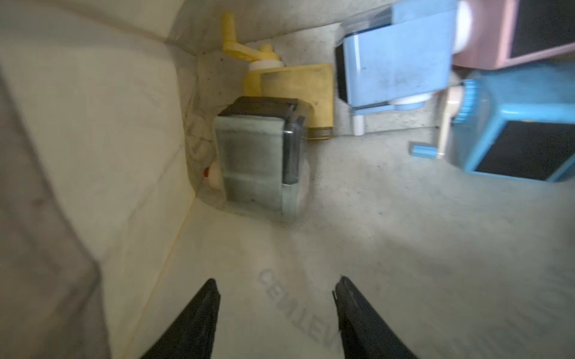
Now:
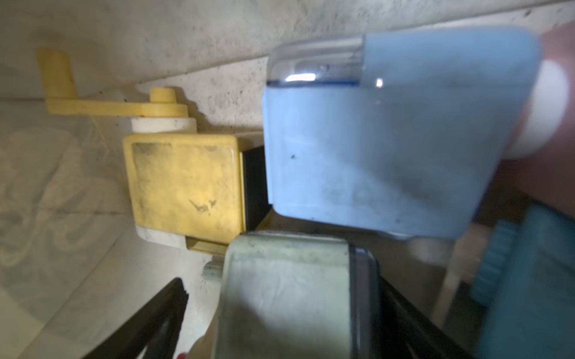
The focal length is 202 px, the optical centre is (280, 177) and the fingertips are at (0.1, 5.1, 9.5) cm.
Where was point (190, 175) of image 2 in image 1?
[302, 88]
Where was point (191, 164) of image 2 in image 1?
[303, 81]
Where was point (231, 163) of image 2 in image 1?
[329, 77]
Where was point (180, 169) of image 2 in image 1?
[295, 85]
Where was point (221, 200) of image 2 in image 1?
[321, 101]
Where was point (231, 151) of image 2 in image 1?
[329, 70]
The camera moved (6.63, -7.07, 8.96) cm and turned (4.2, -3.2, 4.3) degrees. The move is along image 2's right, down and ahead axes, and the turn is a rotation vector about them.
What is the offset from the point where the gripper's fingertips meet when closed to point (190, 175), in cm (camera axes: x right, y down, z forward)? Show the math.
Same point in image 1: (302, 88)
Lens distortion: small
Corrected for the turn = (302, 88) rotated by (-4.2, 3.2, -4.3) degrees = (307, 103)
Disparity in x = 307 − 190 = 117 px
Pixels from centre = 307 − 280 = 27 px
Depth = (focal length × move right − pixels from centre × move ahead) ÷ disparity = (202 × 6.63 − 27 × 8.96) ÷ 117 = (1339.26 − 241.92) ÷ 117 = 1097.34 ÷ 117 = 9.4 cm
Right of the camera = (x − centre x) × depth ÷ focal length = (190 − 280) × 9.4 ÷ 202 = -4.2 cm
Down from the camera = (y − centre y) × depth ÷ focal length = (175 − 177) × 9.4 ÷ 202 = -0.1 cm
From the fingertips = (right, down, depth) − fingertips = (-4.2, -0.1, 9.4) − (0.1, 5.1, 9.5) = (-4.3, -5.2, -0.1) cm
Between the fingers? no
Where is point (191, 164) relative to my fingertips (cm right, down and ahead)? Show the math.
Same point in image 1: (303, 81)
Lens distortion: small
Corrected for the turn = (303, 81) rotated by (-4.2, 3.2, -4.3) degrees = (307, 96)
Disparity in x = 307 − 191 = 116 px
Pixels from centre = 307 − 280 = 27 px
Depth = (focal length × move right − pixels from centre × move ahead) ÷ disparity = (202 × 6.63 − 27 × 8.96) ÷ 116 = (1339.26 − 241.92) ÷ 116 = 1097.34 ÷ 116 = 9.5 cm
Right of the camera = (x − centre x) × depth ÷ focal length = (191 − 280) × 9.5 ÷ 202 = -4.2 cm
Down from the camera = (y − centre y) × depth ÷ focal length = (164 − 177) × 9.5 ÷ 202 = -0.6 cm
From the fingertips = (right, down, depth) − fingertips = (-4.2, -0.6, 9.5) − (0.1, 5.1, 9.5) = (-4.3, -5.7, 0.0) cm
Between the fingers? no
